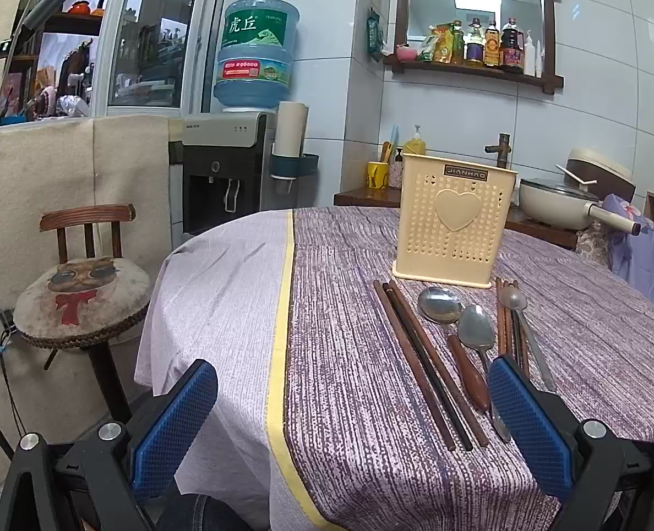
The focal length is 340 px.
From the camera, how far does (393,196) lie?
1100 millimetres

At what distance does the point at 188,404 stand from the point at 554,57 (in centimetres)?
156.2

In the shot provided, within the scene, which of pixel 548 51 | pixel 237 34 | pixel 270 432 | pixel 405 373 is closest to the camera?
pixel 270 432

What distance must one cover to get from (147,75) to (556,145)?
1.571 meters

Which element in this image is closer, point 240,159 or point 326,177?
point 240,159

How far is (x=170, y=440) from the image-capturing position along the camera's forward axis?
0.246 ft

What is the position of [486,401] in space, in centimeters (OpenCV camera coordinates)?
(10.7, 9.4, 19.9)

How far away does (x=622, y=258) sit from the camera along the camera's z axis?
677mm

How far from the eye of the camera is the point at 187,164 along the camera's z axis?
1.017m

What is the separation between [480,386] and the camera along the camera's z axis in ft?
0.706

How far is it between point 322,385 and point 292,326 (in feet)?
0.269

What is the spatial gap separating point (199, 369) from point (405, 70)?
1504 mm

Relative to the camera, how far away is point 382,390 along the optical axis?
217mm

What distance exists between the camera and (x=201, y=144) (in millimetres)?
965

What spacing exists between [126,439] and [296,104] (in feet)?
3.155

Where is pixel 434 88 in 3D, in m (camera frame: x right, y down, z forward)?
(0.444, -0.752, 1.238)

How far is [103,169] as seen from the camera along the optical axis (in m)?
0.777

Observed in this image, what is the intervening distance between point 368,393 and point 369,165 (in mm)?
1189

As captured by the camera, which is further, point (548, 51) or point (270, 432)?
point (548, 51)

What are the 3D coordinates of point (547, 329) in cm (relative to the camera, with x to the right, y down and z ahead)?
(23.1, 6.9, 29.7)

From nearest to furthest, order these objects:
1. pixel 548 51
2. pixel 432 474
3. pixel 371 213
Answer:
pixel 432 474 < pixel 371 213 < pixel 548 51

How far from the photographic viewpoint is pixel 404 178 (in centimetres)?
37.5

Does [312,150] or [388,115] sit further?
[388,115]
